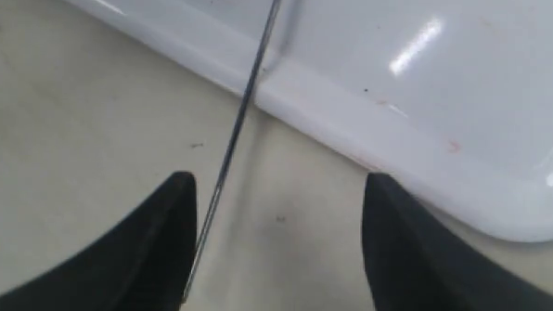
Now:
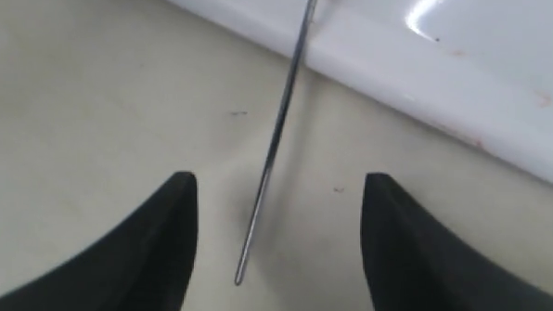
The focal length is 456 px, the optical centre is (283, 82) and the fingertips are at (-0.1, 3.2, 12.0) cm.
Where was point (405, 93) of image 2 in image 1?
[336, 134]
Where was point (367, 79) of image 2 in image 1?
[306, 120]
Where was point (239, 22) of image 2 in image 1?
[201, 66]
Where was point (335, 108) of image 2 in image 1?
[278, 145]
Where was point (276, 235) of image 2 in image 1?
[223, 258]
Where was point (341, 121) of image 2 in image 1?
[284, 156]
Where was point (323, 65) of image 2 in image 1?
[270, 105]
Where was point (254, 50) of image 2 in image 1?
[212, 91]
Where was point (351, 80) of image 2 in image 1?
[293, 119]
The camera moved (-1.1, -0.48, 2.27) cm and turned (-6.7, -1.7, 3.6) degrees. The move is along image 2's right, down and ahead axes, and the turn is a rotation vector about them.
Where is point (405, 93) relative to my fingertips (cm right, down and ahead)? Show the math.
Same point in image 1: (336, 134)
Lens distortion: small
Corrected for the turn = (336, 134) rotated by (6.7, 1.7, -3.6) degrees = (351, 77)
Shift in x = 351 - 405 = -54 px
Pixels from centre = 351 - 283 = 68 px
Depth = (focal length · move right - pixels from centre · move ahead) / shift = (456 · (-1.1) - 68 · 2.27) / (-54) = (-501.6 - 154.36) / (-54) = -655.96 / (-54) = 12.1 cm
Right of the camera = (x - centre x) · depth / focal length = (405 - 283) · 12.1 / 456 = 3.2 cm
Down from the camera = (y - centre y) · depth / focal length = (93 - 82) · 12.1 / 456 = 0.3 cm
From the fingertips = (right, down, depth) - fingertips = (3.2, 0.3, 12.1) - (-0.1, 3.2, 12.0) = (3.3, -2.9, 0.1) cm
Is that point where the fingertips would close? no
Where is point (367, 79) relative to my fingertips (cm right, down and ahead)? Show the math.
Same point in image 1: (306, 120)
Lens distortion: small
Corrected for the turn = (306, 120) rotated by (6.7, 1.7, -3.6) degrees = (320, 65)
Shift in x = 320 - 367 = -47 px
Pixels from centre = 320 - 283 = 37 px
Depth = (focal length · move right - pixels from centre · move ahead) / shift = (456 · (-1.1) - 37 · 2.27) / (-47) = (-501.6 - 83.99) / (-47) = -585.59 / (-47) = 12.5 cm
Right of the camera = (x - centre x) · depth / focal length = (367 - 283) · 12.5 / 456 = 2.3 cm
Down from the camera = (y - centre y) · depth / focal length = (79 - 82) · 12.5 / 456 = -0.1 cm
From the fingertips = (right, down, depth) - fingertips = (2.3, -0.1, 12.5) - (-0.1, 3.2, 12.0) = (2.4, -3.3, 0.5) cm
Is that point where the fingertips would close? no
